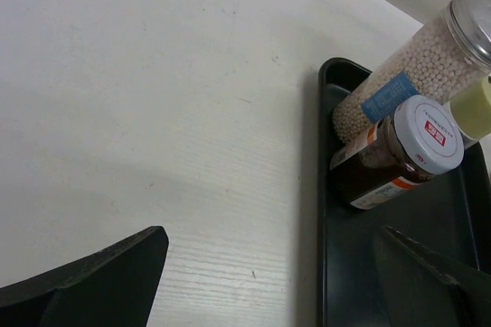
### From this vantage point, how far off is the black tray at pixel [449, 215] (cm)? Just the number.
39

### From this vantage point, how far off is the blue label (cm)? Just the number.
28

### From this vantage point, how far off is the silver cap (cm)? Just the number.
23

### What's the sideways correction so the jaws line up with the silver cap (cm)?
14 right

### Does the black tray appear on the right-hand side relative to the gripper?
yes

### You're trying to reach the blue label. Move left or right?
right

